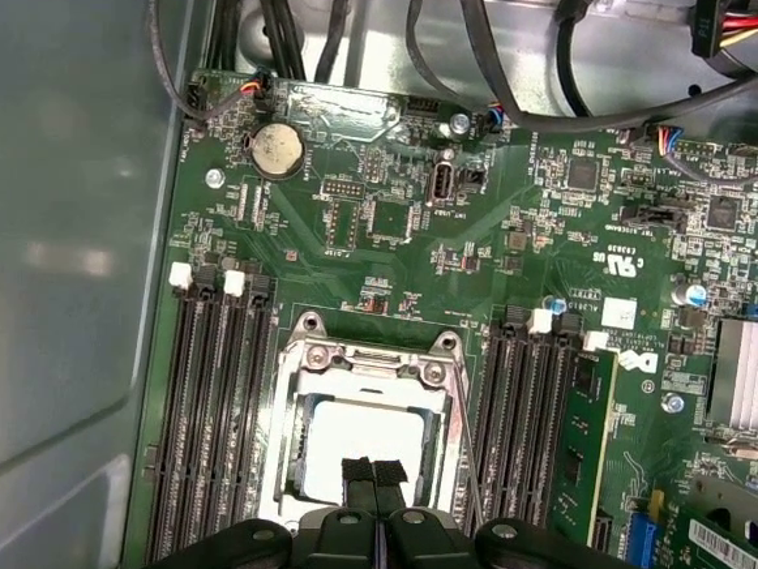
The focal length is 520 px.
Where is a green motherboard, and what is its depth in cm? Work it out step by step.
Position in the image: (338, 204)
Edge pixels: (155, 324), (717, 338)
Apparent size = √((717 - 155)² + (338 - 324)²) = 562 px
True size ≈ 22.6 cm
Depth = focal length × true size / apparent size = 520 × 22.6 / 562 = 20.9 cm
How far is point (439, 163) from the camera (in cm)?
19.3
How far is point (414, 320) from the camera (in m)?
0.207
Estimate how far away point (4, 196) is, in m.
0.113
